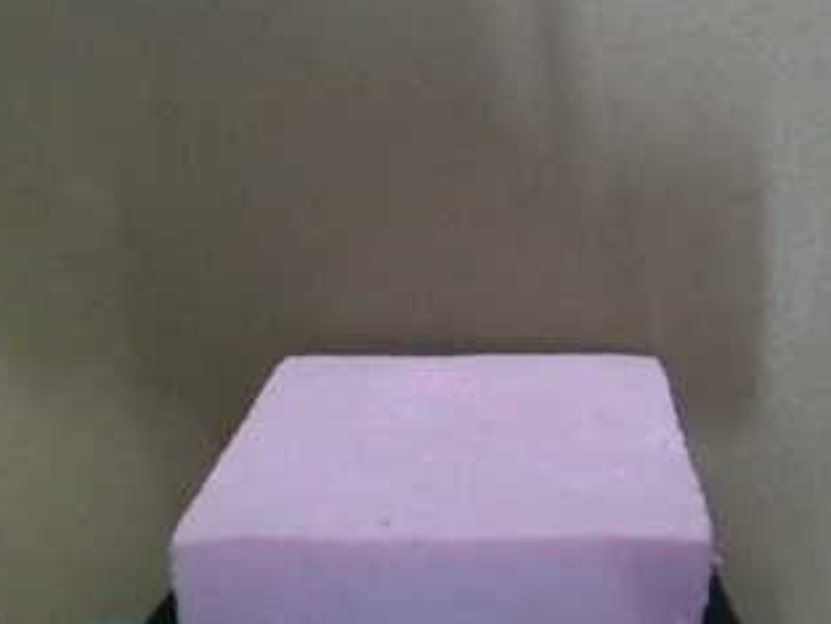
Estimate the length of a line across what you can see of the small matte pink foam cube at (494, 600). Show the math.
Actual size ≈ 6.1 cm
Edge pixels: (179, 600), (704, 600)
Apparent size = 704 − 179 = 525 px
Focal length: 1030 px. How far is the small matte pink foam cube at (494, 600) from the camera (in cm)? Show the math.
Depth = focal length × actual size / apparent size = 1030 × 6.1 / 525 = 12.0 cm
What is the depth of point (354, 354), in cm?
17.7
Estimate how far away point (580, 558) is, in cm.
11.7
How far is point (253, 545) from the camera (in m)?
0.116
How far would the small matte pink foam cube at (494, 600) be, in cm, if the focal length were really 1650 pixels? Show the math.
Depth = focal length × actual size / apparent size = 1650 × 6.1 / 525 = 19.2 cm
